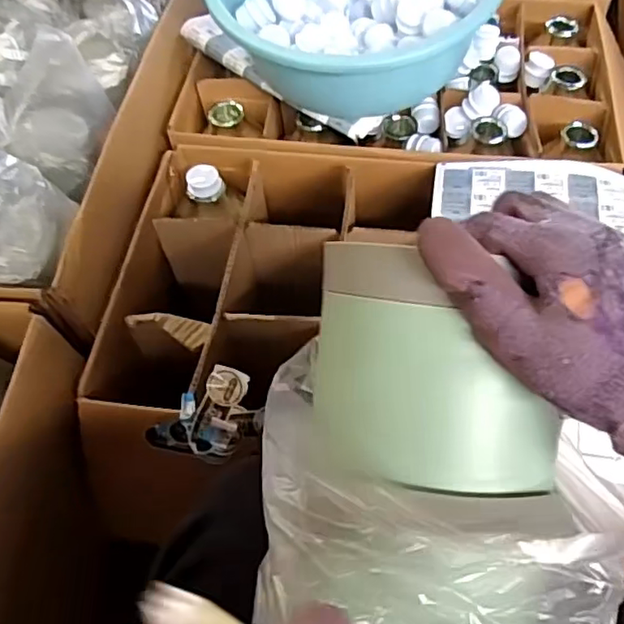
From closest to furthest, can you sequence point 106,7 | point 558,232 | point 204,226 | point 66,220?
point 558,232
point 66,220
point 204,226
point 106,7

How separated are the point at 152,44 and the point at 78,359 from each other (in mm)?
437

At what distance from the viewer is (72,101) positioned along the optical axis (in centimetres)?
73.5

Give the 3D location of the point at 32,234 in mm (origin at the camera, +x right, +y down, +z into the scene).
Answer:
(-267, -76, 612)

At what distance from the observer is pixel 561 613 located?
0.900 ft

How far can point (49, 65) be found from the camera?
726 millimetres

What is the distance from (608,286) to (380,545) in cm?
14.4

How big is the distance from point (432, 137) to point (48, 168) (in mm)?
460

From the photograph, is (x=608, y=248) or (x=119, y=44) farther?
(x=119, y=44)

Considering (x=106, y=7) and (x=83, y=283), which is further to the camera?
(x=106, y=7)

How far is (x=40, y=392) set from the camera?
58.8 cm

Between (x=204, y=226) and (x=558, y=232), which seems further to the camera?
(x=204, y=226)

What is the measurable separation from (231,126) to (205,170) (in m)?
0.109

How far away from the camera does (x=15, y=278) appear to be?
0.629 m

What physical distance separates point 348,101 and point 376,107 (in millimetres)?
38

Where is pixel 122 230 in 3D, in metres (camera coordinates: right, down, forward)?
(-0.219, -0.097, 0.736)

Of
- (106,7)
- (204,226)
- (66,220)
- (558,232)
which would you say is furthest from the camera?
(106,7)

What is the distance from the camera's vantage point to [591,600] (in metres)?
0.281

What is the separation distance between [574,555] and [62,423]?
500 millimetres

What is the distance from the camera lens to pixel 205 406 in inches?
23.51

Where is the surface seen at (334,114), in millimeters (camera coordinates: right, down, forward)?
(30, -254, 779)

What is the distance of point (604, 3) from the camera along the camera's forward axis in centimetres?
89.0

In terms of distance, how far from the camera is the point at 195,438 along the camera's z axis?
1.934 feet
